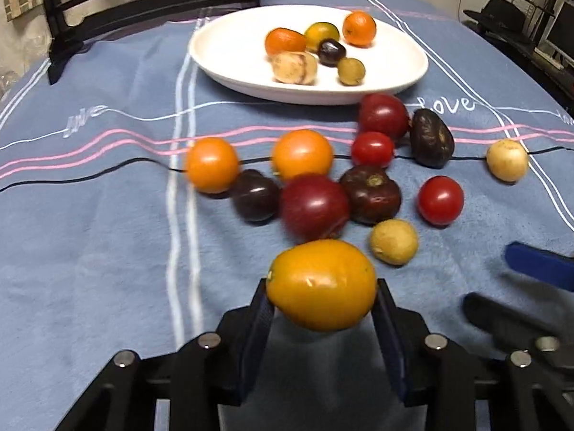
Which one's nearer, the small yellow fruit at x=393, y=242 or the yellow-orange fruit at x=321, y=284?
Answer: the yellow-orange fruit
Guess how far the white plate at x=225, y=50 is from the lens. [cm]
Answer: 28.2 centimeters
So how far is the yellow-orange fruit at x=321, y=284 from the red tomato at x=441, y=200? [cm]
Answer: 10.8 centimeters
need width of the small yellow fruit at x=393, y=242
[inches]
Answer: 1.1 inches
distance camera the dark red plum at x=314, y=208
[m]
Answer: 0.147 meters
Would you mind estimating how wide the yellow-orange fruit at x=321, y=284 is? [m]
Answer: 0.041 meters
